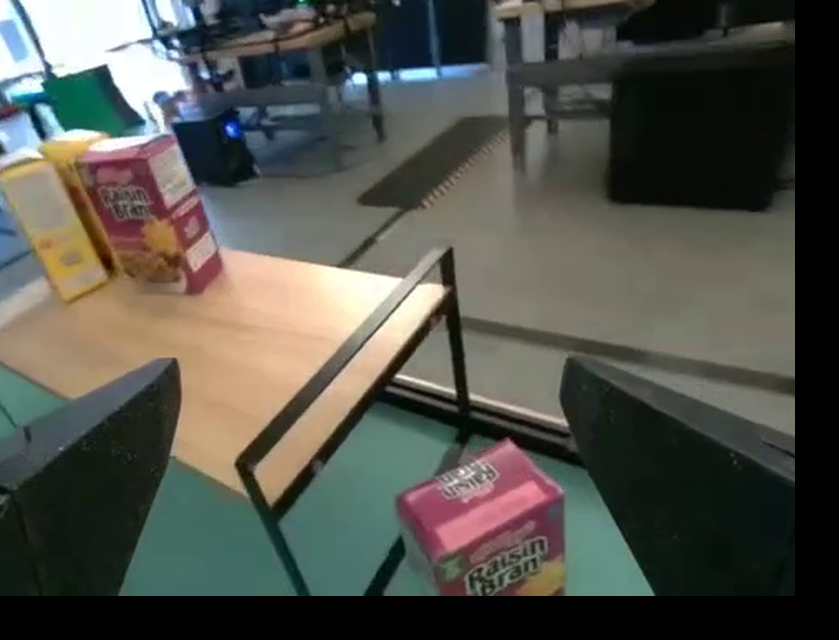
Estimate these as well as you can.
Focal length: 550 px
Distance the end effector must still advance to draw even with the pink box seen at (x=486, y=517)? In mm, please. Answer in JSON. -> {"answer_mm": 106}
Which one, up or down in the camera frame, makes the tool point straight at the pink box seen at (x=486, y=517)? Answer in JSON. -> {"answer": "down"}
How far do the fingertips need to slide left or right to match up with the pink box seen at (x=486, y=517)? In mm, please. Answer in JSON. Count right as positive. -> {"right_mm": 53}
